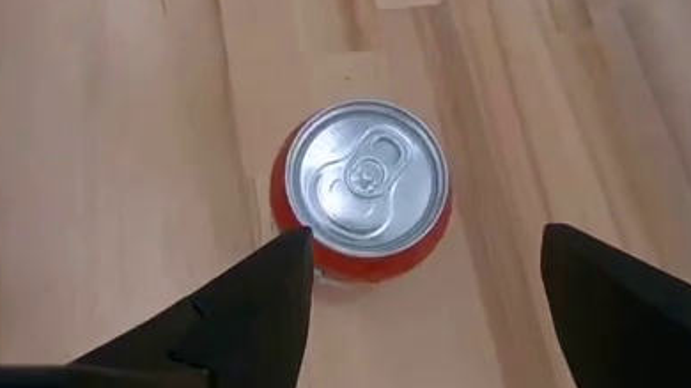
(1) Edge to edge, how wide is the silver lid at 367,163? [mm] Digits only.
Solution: 54
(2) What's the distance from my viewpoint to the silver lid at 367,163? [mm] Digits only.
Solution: 191
